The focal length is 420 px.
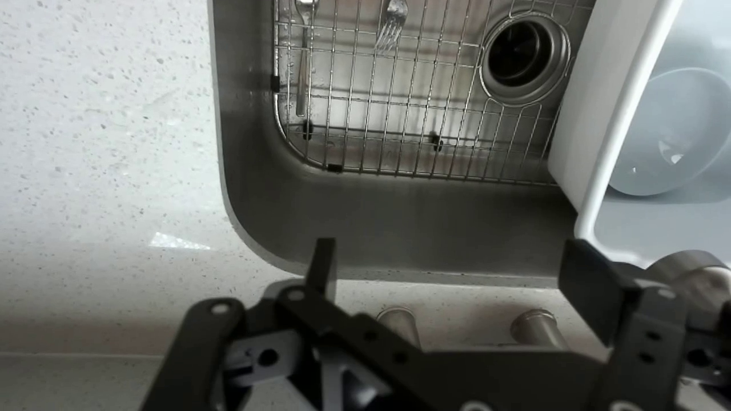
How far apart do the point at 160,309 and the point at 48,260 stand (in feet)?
0.36

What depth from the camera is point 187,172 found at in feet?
1.18

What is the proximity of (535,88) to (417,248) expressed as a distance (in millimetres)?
295

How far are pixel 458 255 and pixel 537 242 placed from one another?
0.12 metres

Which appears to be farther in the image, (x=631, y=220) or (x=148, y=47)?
(x=631, y=220)

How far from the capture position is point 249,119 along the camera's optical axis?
46.6 cm

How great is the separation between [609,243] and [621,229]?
0.118 feet

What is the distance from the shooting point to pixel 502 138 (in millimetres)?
612

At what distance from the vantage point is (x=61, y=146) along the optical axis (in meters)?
0.34

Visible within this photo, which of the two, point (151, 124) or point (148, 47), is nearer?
point (148, 47)

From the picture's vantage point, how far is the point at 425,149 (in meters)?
0.61

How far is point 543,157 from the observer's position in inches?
24.74

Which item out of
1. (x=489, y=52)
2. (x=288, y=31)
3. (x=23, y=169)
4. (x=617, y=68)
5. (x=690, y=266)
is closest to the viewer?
(x=690, y=266)

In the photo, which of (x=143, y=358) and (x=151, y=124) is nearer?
(x=151, y=124)

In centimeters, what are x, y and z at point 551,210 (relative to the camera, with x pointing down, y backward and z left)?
(0.5, -61.4, -26.8)

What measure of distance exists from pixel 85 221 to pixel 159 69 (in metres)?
0.16

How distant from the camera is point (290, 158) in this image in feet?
1.93

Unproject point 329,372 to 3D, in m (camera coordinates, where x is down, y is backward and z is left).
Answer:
(0.038, -0.096, 0.009)

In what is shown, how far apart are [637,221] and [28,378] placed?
2.357ft

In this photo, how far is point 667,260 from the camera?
0.781 feet

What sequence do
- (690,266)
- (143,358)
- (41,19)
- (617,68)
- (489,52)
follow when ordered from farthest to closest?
(489,52)
(143,358)
(617,68)
(41,19)
(690,266)

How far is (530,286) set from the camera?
47.3cm

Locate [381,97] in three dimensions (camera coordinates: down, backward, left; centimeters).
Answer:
(-14.9, -56.9, -1.8)
